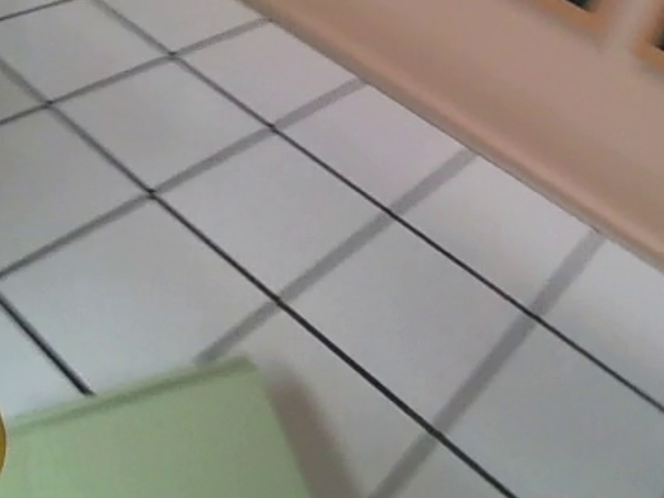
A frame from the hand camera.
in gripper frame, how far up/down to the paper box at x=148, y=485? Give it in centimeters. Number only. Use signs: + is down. 16.0
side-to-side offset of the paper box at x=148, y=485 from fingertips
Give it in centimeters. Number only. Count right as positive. -7.3
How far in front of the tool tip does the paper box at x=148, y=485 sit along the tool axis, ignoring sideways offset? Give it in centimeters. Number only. 11.5
